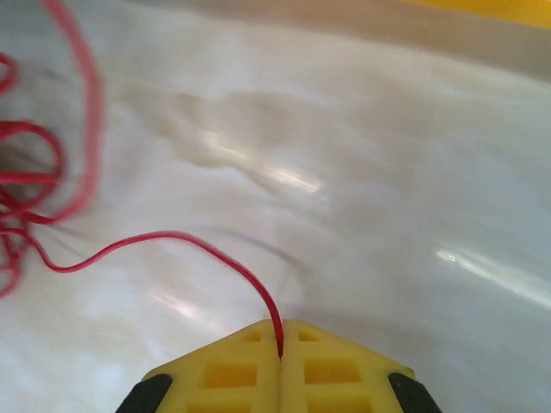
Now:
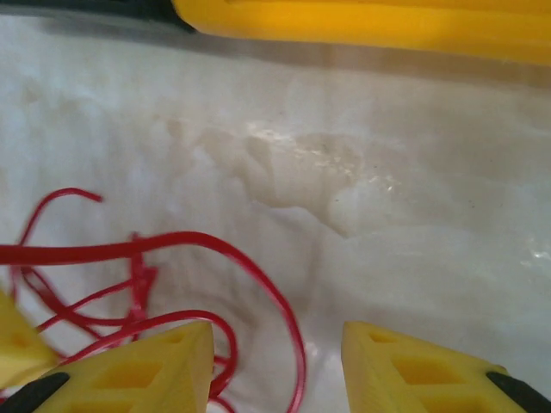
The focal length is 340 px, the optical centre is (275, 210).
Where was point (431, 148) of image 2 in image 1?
[363, 109]
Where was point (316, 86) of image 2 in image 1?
[253, 43]
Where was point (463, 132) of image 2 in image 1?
[393, 95]
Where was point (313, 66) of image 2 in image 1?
[251, 23]
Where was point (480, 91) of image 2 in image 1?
[408, 56]
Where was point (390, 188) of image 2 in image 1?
[324, 149]
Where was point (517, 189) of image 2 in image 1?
[439, 150]
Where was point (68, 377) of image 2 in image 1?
on the gripper
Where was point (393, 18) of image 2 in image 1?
out of view
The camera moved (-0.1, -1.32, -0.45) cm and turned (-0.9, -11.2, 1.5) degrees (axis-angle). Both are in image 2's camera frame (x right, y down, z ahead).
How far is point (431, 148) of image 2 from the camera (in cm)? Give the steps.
Same point in image 1: (363, 109)
Lens distortion: small
With the camera's turn undone = (363, 109) rotated by (0.9, 11.2, -1.5) degrees = (436, 92)
Shift in y = 92 - 148 = -56 px
Pixels from centre = 92 - 210 = -118 px
Depth = (focal length · move down - pixels from centre · move ahead) / shift = (340 · (-1.32) - (-118) · (-0.45)) / (-56) = (-448.8 - 53.1) / (-56) = -501.9 / (-56) = 9.0 cm
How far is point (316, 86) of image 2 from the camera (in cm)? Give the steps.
Same point in image 1: (253, 43)
Lens distortion: small
With the camera's turn undone = (253, 43) rotated by (0.9, 11.2, -1.5) degrees = (315, 35)
Shift in y = 35 - 86 = -51 px
Pixels from centre = 35 - 210 = -175 px
Depth = (focal length · move down - pixels from centre · move ahead) / shift = (340 · (-1.32) - (-175) · (-0.45)) / (-51) = (-448.8 - 78.75) / (-51) = -527.55 / (-51) = 10.3 cm
